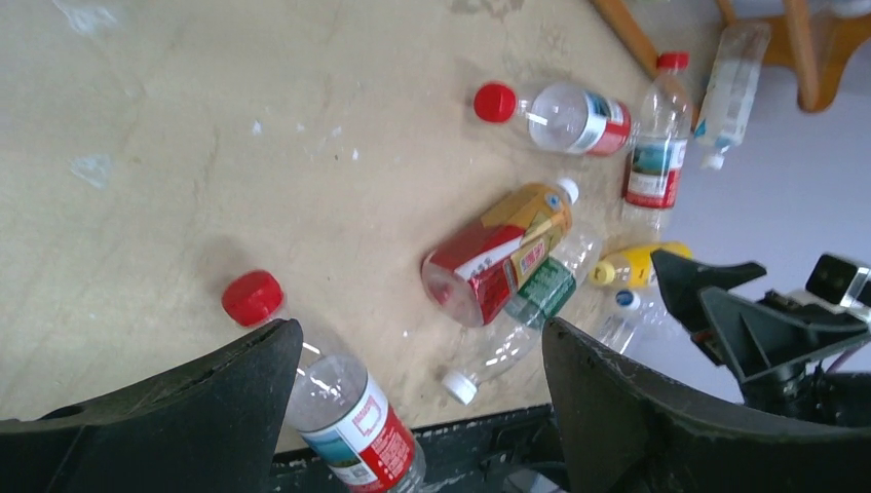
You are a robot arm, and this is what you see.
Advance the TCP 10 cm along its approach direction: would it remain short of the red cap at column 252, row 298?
No

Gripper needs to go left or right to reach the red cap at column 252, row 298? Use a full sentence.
To line up with the red cap at column 252, row 298, the gripper must shift left.

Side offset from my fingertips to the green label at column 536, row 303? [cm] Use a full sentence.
In the left-right direction, the green label at column 536, row 303 is displaced from the claw by 9.9 cm right.

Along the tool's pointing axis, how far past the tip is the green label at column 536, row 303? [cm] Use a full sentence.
The green label at column 536, row 303 lies ahead of the gripper tips, along the gripper axis, by 16.5 cm.

